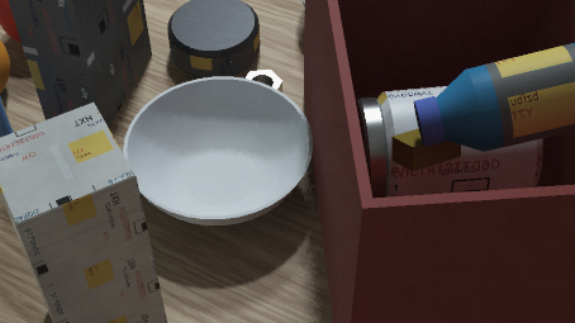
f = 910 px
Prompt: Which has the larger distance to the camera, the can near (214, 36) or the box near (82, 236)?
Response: The can is the more distant one.

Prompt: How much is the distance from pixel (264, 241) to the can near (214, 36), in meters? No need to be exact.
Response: It comes to 0.21 m.

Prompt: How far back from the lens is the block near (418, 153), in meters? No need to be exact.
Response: 0.59 m from the camera.

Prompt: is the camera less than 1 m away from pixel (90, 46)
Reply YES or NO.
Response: YES

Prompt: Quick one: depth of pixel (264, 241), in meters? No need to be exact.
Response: 0.72 m.

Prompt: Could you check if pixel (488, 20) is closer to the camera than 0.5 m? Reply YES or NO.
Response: NO

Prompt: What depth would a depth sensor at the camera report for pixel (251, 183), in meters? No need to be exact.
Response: I'd say 0.76 m.

